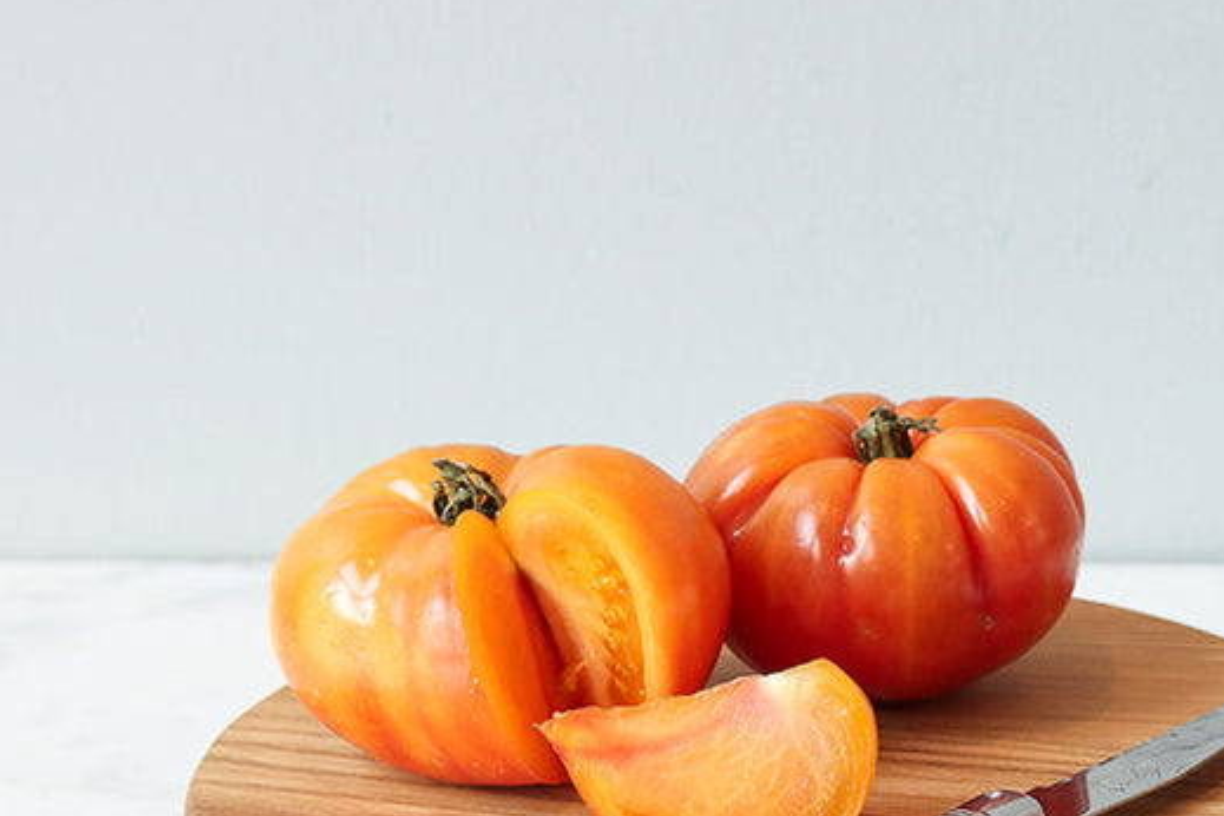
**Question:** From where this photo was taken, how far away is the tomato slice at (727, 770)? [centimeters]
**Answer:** 71.7 centimeters.

